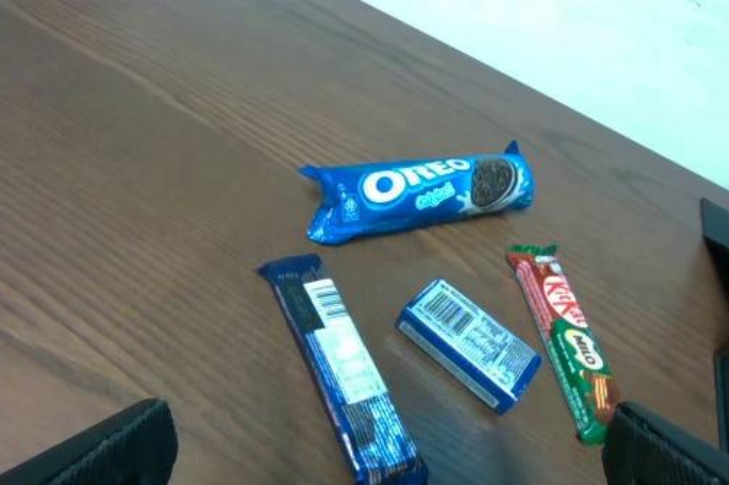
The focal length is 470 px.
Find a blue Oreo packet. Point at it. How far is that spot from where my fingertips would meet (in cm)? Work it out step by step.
Where the fingertips would meet: pixel (382, 428), depth: about 9.5 cm
Blue Oreo packet: pixel (397, 196), depth: about 30.0 cm
Forward = object depth - fingertip depth = 30.0 - 9.5 = 20.5 cm
Right of the fingertips: about 0.8 cm
Down from the fingertips: about -7.5 cm
Distance = sqrt(forward^2 + right^2 + down^2) = sqrt(20.5^2 + 0.8^2 + (-7.5)^2) = 21.8 cm
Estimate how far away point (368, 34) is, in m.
0.535
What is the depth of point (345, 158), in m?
0.368
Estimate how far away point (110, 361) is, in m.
0.217
